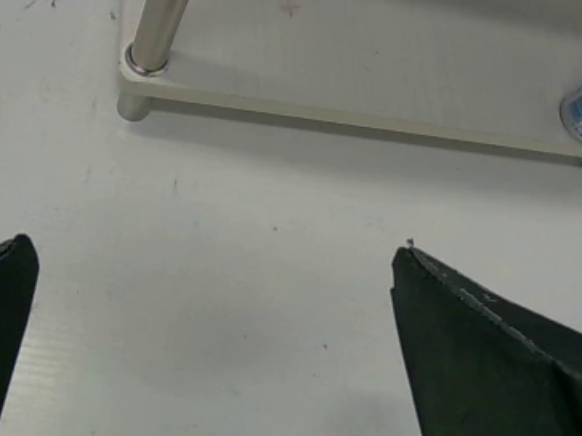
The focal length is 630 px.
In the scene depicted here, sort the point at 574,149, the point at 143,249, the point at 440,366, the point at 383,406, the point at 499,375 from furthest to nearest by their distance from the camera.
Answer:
the point at 574,149 > the point at 383,406 > the point at 143,249 > the point at 440,366 > the point at 499,375

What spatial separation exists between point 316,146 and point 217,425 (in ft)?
0.776

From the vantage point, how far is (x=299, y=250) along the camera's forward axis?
488 millimetres

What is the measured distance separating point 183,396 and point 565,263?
36.9 centimetres

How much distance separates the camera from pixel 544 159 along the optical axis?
2.060 ft

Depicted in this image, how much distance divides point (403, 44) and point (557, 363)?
1.535 feet

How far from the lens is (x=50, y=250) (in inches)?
16.28

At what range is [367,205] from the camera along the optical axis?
0.527 metres

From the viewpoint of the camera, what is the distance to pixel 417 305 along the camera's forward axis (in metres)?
0.134

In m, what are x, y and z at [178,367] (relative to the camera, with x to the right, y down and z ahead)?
(-0.075, 0.100, 0.421)

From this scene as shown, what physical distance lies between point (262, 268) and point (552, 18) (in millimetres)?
380

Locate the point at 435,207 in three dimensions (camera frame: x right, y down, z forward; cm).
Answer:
(12.4, -1.0, 55.5)

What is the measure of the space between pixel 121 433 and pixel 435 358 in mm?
321

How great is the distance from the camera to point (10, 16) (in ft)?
1.513

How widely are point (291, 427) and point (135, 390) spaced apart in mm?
110

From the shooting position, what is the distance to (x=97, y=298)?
415 mm

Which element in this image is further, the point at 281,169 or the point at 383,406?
the point at 281,169

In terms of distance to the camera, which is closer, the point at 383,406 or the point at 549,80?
the point at 383,406

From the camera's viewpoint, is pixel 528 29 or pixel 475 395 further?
pixel 528 29

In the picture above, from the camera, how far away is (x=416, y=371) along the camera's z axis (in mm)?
136

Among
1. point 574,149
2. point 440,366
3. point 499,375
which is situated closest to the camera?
point 499,375

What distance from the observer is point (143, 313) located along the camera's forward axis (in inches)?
16.72

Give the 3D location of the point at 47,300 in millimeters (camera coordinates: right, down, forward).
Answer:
(-160, 54, 402)
